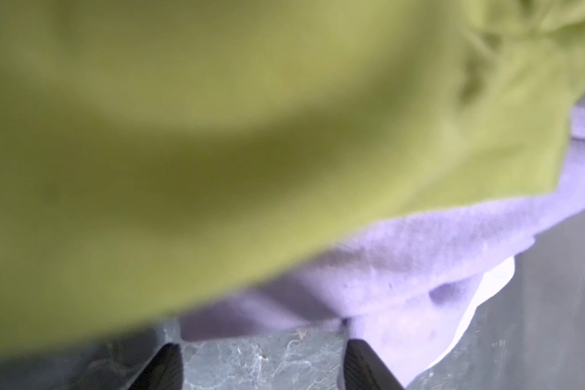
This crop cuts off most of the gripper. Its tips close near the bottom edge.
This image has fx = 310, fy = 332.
Question: Tell me the gap between the fingertips and the cloth at (394, 283).
a. 4.6 cm b. 10.7 cm c. 3.1 cm d. 7.0 cm
Answer: a. 4.6 cm

